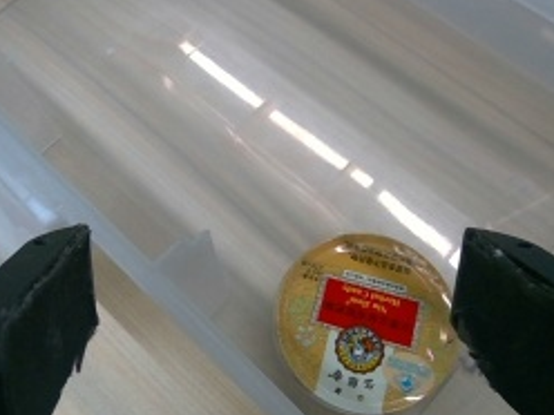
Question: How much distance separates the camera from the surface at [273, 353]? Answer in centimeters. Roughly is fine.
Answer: 21 centimeters

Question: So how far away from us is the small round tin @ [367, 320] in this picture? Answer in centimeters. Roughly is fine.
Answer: 19 centimeters

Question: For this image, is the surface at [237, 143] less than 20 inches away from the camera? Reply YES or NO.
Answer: YES

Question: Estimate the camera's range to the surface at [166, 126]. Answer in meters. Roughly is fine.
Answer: 0.25 meters

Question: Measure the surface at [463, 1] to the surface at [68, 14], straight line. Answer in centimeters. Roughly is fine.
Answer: 22 centimeters

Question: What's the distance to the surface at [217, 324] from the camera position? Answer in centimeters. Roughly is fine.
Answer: 21 centimeters

